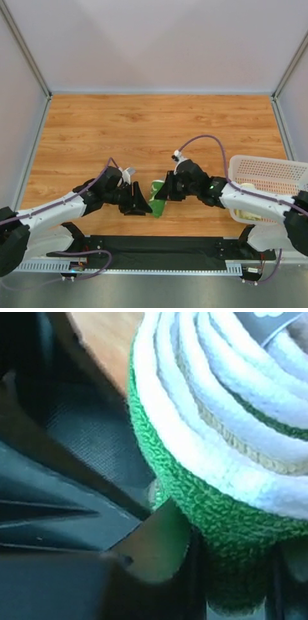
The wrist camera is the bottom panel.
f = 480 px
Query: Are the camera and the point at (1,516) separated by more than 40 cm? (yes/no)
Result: No
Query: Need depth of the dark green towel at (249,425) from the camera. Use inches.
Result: About 3.3 in.
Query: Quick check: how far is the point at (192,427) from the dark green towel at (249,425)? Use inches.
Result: roughly 0.4 in
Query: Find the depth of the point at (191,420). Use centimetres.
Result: About 8.6 cm from the camera.
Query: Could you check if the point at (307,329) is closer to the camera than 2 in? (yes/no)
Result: No
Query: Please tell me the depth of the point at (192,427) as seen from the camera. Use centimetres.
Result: The depth is 8.6 cm.
